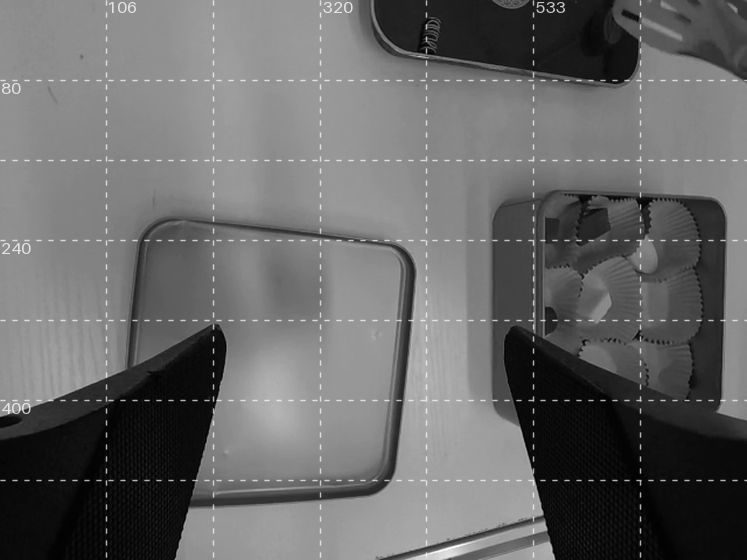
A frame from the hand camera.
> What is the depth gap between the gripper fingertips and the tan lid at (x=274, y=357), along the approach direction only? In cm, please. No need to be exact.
~8 centimetres
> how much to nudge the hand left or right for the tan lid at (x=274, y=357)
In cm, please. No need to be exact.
left by 6 centimetres
